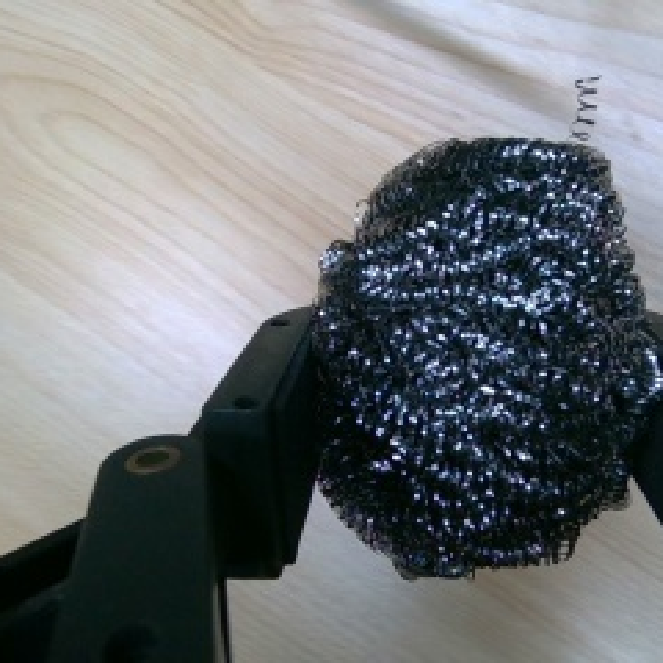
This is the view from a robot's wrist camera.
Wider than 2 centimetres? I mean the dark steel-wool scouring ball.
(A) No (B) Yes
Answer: (B)
